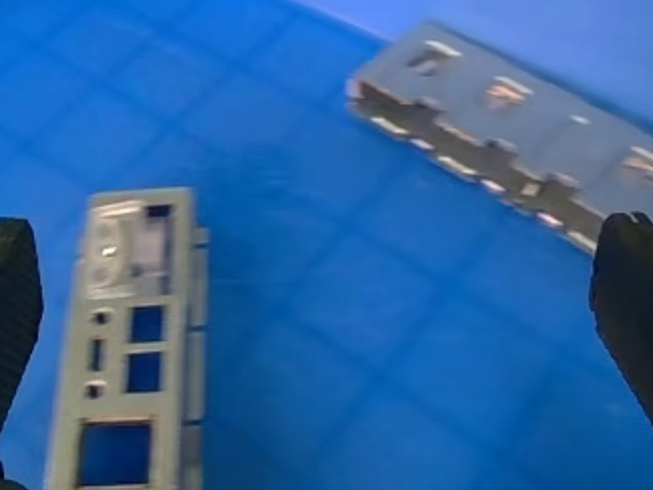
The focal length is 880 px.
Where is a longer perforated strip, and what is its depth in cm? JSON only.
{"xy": [573, 159], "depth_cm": 23.9}
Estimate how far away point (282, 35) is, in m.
0.31
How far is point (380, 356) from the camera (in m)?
0.23
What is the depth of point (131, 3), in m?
0.33
